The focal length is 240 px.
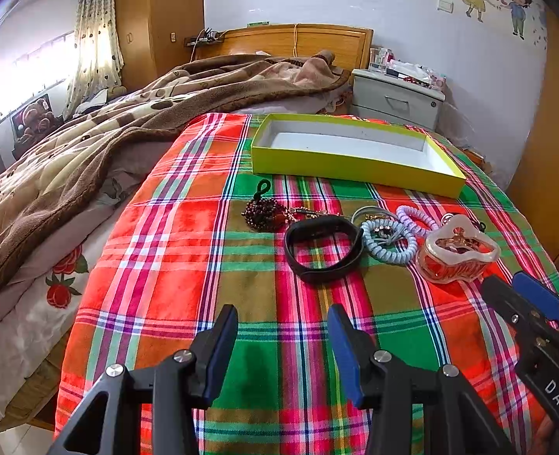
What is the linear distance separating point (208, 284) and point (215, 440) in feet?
0.354

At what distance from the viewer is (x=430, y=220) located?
214 millimetres

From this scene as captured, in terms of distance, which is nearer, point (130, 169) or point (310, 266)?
point (310, 266)

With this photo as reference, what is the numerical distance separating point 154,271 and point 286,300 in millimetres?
107

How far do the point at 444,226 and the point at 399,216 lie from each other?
0.152 feet

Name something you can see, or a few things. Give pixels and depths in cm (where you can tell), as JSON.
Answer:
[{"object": "lilac coil tie", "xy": [417, 216]}, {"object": "bright plaid cloth", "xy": [191, 260], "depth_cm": 18.2}, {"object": "brown blanket", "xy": [90, 136], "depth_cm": 59.7}, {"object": "black wristband", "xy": [322, 248], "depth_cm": 19.4}, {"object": "dark beaded bracelet", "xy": [261, 212]}, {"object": "pale blue coil hair tie", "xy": [388, 243]}]

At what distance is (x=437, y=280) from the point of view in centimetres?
16.1

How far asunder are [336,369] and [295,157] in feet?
0.698

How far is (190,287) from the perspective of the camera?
0.163m

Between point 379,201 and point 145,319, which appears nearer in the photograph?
point 145,319

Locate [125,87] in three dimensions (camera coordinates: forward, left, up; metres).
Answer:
(1.741, 1.534, 1.449)

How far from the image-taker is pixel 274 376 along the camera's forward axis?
4.61 inches

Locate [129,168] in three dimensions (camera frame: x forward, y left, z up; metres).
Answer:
(0.422, 0.313, 0.130)

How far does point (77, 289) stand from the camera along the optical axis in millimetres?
308

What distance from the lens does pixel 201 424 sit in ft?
0.304

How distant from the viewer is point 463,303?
0.146 metres

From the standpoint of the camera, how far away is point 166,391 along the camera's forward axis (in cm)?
5.4

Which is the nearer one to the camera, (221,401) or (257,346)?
(221,401)
